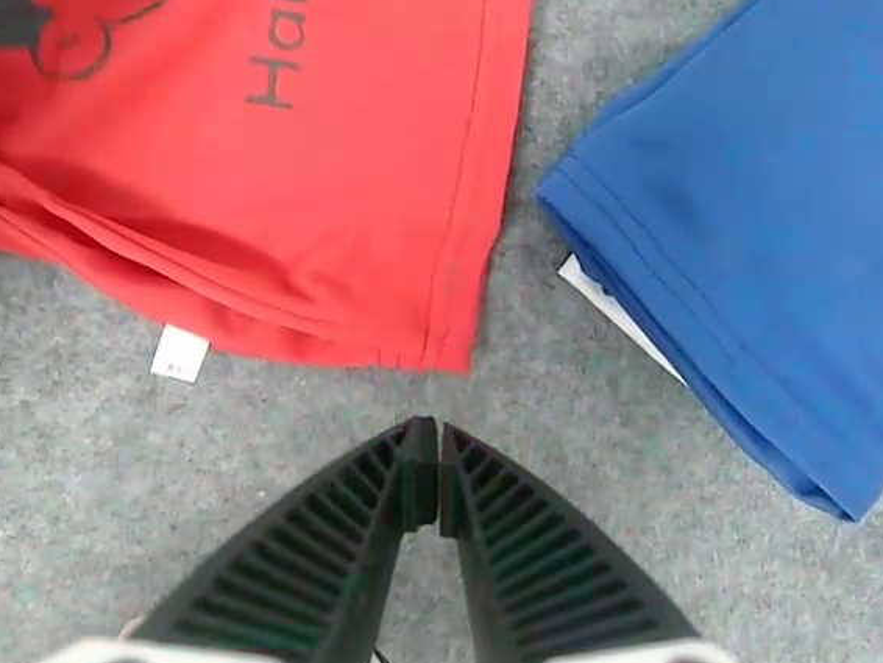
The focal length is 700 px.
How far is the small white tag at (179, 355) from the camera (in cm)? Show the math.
Actual size ≈ 1.6 cm
Opposite edges: (173, 376), (187, 332)
Size in the image = √((187 − 173)² + (376 − 332)²) = 46 px
Distance from the camera = focal length × actual size / size in the image = 700 × 1.6 / 46 = 24.3 cm
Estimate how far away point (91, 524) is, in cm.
24.7
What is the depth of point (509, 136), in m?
0.25
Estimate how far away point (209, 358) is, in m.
0.25
